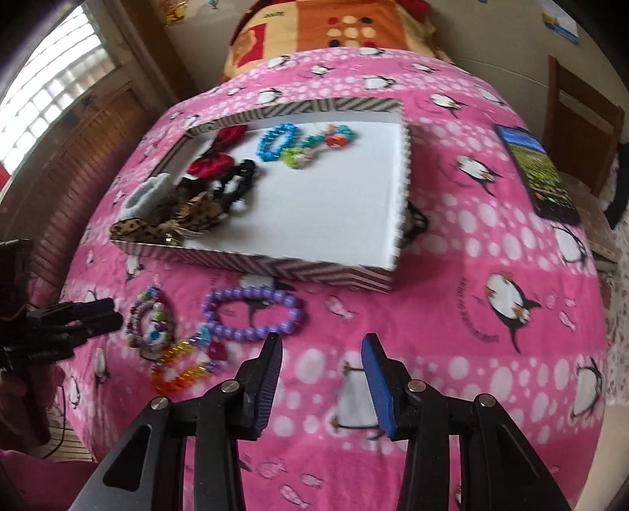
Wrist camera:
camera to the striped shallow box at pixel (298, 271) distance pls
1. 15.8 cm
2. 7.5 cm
1

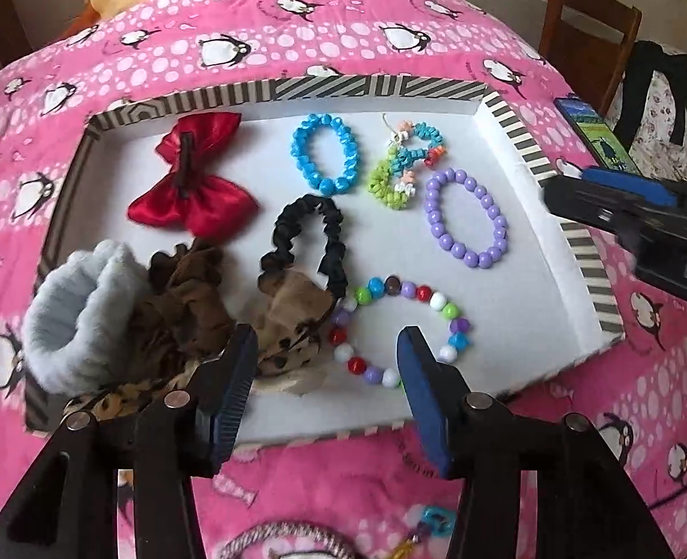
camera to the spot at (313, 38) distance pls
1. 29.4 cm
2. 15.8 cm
1

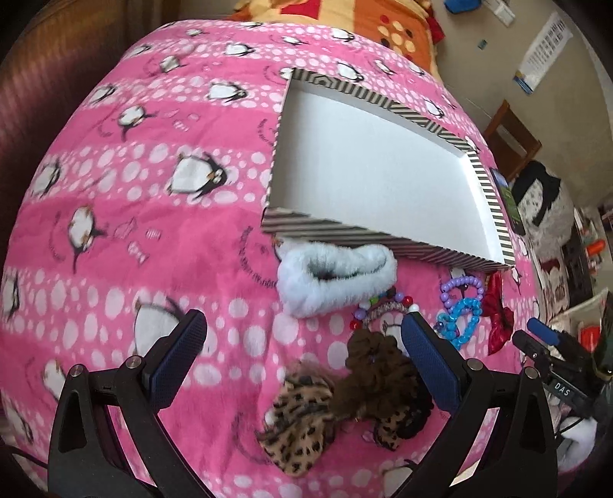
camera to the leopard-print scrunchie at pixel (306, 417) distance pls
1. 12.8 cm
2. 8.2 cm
1

